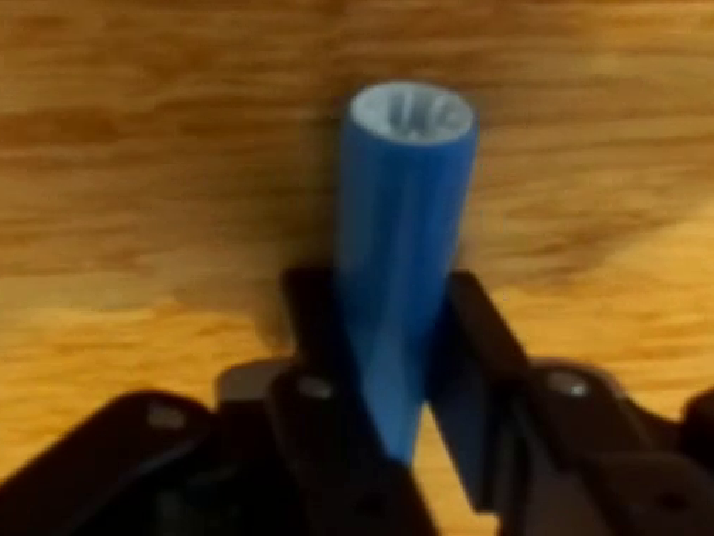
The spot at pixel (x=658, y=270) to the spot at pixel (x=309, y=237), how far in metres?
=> 0.060
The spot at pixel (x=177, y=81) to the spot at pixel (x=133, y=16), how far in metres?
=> 0.012
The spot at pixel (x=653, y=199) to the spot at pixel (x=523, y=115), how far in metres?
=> 0.029
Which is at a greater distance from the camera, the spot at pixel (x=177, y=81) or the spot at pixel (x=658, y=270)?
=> spot at pixel (x=658, y=270)
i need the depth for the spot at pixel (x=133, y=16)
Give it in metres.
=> 0.133
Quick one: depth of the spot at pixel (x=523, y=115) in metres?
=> 0.157
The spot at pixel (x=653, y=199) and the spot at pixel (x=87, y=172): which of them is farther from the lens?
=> spot at pixel (x=653, y=199)
